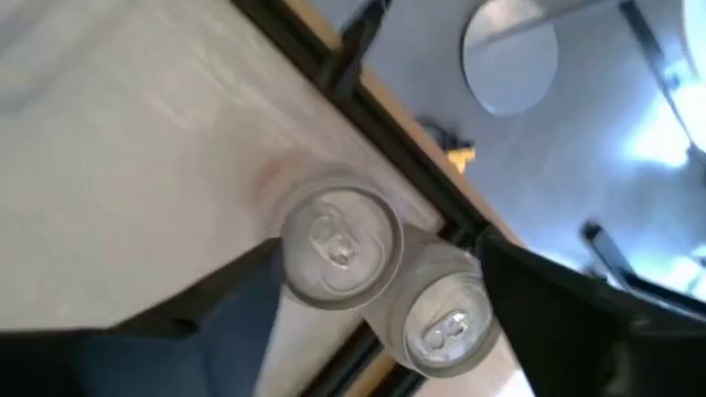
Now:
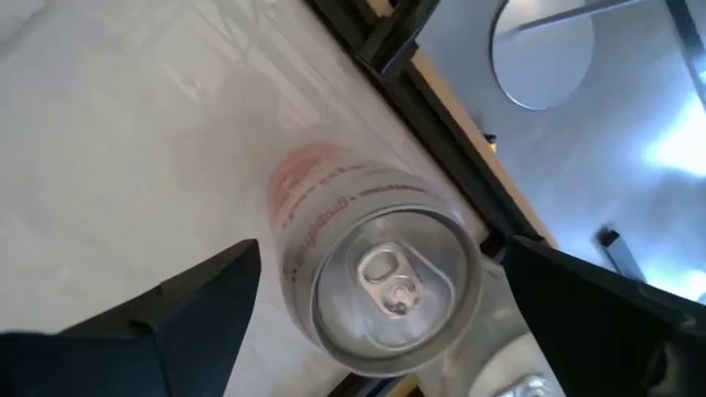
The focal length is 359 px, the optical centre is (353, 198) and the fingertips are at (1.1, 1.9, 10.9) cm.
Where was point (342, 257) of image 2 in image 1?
[296, 225]
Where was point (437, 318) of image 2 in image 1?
[373, 269]
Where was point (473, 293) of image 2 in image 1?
[401, 252]
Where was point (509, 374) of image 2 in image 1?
[436, 311]
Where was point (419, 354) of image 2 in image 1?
[362, 296]
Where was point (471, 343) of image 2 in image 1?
[404, 290]
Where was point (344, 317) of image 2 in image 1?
[303, 269]
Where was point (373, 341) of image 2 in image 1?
[326, 287]
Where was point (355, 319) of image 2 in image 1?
[311, 270]
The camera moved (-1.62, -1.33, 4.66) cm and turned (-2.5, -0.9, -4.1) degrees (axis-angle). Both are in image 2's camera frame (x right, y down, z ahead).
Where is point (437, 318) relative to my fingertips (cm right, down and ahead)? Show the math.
In image 1: (373, 269)
Lens distortion: small
Corrected for the turn = (373, 269) rotated by (2.5, 0.9, 4.1) degrees = (374, 254)
Parallax in y = 254 - 318 = -64 px
Pixels from centre = 254 - 198 = 56 px
Depth = (focal length * move down - pixels from centre * move ahead) / parallax = (359 * (-1.33) - 56 * 4.66) / (-64) = (-477.47 - 260.96) / (-64) = -738.43 / (-64) = 11.5 cm
Right of the camera = (x - centre x) * depth / focal length = (437 - 353) * 11.5 / 359 = 2.7 cm
Down from the camera = (y - centre y) * depth / focal length = (318 - 198) * 11.5 / 359 = 3.8 cm
From the fingertips = (right, down, depth) - fingertips = (2.7, 3.8, 11.5) - (1.1, 1.9, 10.9) = (1.6, 1.9, 0.6) cm
Between the fingers? no
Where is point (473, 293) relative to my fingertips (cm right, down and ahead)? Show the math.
In image 1: (401, 252)
Lens distortion: small
Corrected for the turn = (401, 252) rotated by (2.5, 0.9, 4.1) degrees = (403, 240)
Parallax in x = 403 - 473 = -70 px
Pixels from centre = 403 - 353 = 50 px
Depth = (focal length * move right - pixels from centre * move ahead) / parallax = (359 * (-1.62) - 50 * 4.66) / (-70) = (-581.58 - 233) / (-70) = -814.58 / (-70) = 11.6 cm
Right of the camera = (x - centre x) * depth / focal length = (473 - 353) * 11.6 / 359 = 3.9 cm
Down from the camera = (y - centre y) * depth / focal length = (293 - 198) * 11.6 / 359 = 3.1 cm
From the fingertips = (right, down, depth) - fingertips = (3.9, 3.1, 11.6) - (1.1, 1.9, 10.9) = (2.8, 1.2, 0.7) cm
Between the fingers? maybe
